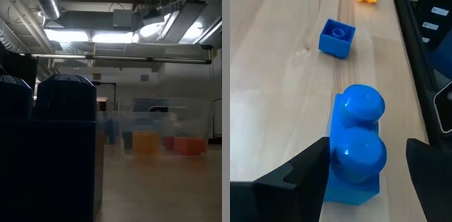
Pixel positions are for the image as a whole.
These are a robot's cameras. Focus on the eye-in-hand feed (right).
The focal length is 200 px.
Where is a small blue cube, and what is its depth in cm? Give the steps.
Position in the image: (336, 37)
Edge pixels: (320, 33), (351, 44)
Size in the image = √((351 − 320)² + (44 − 33)²) = 33 px
Real size ≈ 3.3 cm
Distance from the camera = focal length × real size ÷ size in the image = 200 × 3.3 ÷ 33 = 20.0 cm
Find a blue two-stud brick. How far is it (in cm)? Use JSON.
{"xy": [356, 145], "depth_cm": 9.9}
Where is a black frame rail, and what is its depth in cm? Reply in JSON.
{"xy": [420, 92], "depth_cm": 22.2}
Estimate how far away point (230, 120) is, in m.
0.15
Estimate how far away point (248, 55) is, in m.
0.19
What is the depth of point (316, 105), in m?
0.18
